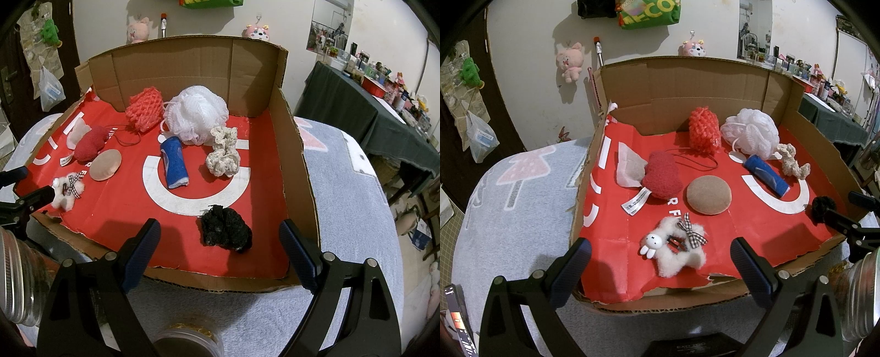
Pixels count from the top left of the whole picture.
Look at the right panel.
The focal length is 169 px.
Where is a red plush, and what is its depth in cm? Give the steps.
Pixel: (663, 179)
Opposite edges: (644, 170), (681, 179)
Size in the image = sqrt((681 - 644)**2 + (179 - 170)**2) = 38 px
Physical size ~ 4.4 cm
Distance = focal length * physical size / size in the image = 169 * 4.4 / 38 = 19.6 cm
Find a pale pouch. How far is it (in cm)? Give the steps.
Pixel: (628, 168)
Opposite edges: (617, 164), (644, 166)
Size in the image = sqrt((644 - 617)**2 + (166 - 164)**2) = 27 px
Physical size ~ 3.3 cm
Distance = focal length * physical size / size in the image = 169 * 3.3 / 27 = 20.7 cm
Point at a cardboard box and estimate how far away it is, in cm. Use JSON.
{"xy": [682, 82], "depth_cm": 22.0}
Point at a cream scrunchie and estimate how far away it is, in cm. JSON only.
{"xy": [792, 163], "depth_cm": 20.3}
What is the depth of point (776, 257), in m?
0.140
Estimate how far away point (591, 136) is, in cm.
118.9
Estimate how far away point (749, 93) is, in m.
0.232
